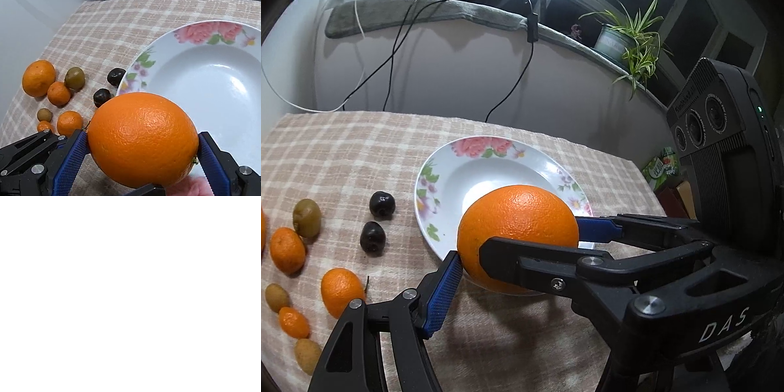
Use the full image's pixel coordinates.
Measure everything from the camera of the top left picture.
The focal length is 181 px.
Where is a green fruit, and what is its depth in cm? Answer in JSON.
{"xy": [75, 78], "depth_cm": 25.9}
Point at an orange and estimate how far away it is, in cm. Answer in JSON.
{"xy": [143, 139], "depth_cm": 9.0}
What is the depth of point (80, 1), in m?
0.479
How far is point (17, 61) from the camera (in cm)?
37.8
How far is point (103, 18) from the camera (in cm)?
35.4
